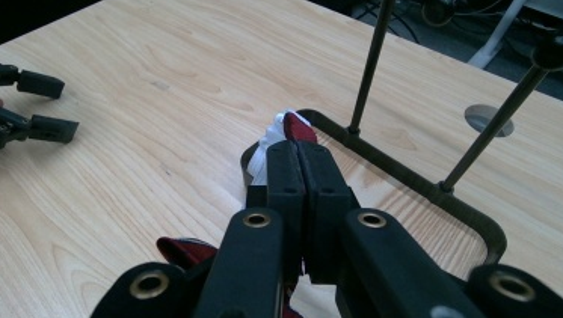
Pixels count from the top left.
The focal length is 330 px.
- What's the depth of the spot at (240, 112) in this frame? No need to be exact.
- The camera is 0.36 m from the spot at (240, 112).
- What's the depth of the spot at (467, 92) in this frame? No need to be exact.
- The camera is 0.39 m from the spot at (467, 92).
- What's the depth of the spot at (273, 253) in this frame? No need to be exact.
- The camera is 0.06 m from the spot at (273, 253).
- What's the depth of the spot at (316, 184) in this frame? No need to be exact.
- The camera is 0.08 m from the spot at (316, 184).
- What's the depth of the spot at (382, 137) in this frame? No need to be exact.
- The camera is 0.34 m from the spot at (382, 137).
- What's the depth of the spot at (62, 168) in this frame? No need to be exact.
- The camera is 0.31 m from the spot at (62, 168).
